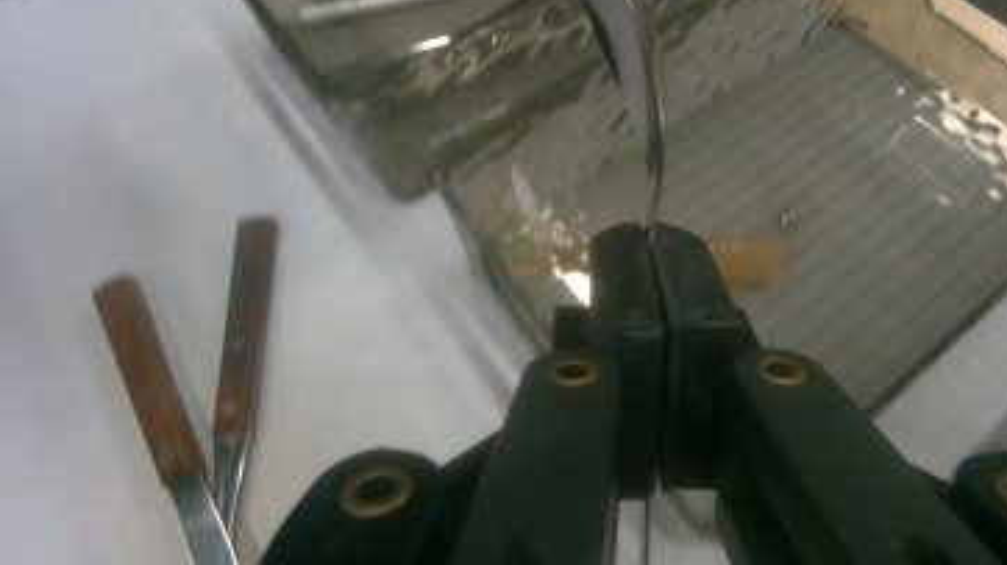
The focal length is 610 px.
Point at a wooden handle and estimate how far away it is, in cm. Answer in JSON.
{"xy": [121, 301], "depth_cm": 25.3}
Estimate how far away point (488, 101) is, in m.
0.269
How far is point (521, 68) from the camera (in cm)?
26.8
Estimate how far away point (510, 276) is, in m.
0.191
